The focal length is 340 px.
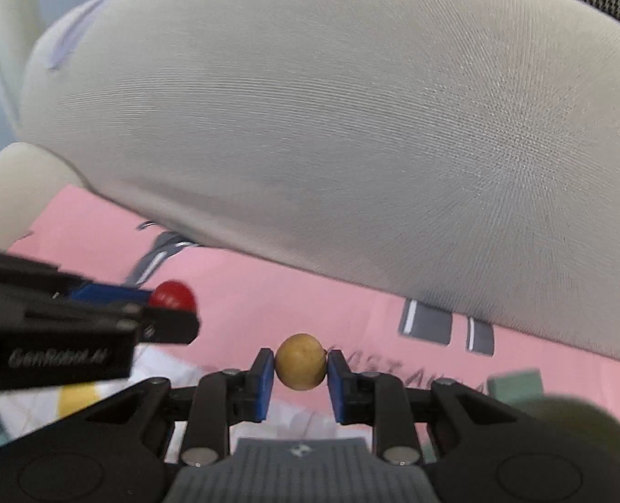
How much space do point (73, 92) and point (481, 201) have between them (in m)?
0.492

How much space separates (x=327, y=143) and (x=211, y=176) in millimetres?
121

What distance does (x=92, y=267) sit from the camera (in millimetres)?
326

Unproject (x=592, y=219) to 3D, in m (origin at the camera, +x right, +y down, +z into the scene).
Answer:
(0.223, -0.030, 0.204)

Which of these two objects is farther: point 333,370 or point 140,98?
point 140,98

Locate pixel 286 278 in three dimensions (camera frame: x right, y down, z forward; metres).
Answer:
(-0.022, 0.026, 0.330)

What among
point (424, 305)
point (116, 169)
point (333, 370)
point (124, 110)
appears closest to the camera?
point (333, 370)

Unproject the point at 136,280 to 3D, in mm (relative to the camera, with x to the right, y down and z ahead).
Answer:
(-174, 27, 315)

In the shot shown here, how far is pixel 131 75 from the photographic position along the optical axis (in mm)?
306

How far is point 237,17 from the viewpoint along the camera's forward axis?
0.251m

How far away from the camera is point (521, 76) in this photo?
19.2cm

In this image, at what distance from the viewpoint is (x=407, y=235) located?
271mm

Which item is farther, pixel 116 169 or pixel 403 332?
pixel 116 169

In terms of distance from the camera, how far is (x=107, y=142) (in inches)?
14.03

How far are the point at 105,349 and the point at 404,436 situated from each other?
0.085m

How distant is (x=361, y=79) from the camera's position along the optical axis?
0.236 metres

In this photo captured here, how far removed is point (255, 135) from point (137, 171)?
6.54 inches

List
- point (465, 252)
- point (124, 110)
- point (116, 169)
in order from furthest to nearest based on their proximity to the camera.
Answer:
1. point (116, 169)
2. point (124, 110)
3. point (465, 252)

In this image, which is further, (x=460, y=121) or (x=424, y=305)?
(x=424, y=305)

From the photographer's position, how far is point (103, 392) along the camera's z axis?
232 mm

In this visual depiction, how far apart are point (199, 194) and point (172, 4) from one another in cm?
21.5

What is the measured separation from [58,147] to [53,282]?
1.348ft

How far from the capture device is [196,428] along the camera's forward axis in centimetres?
6.4
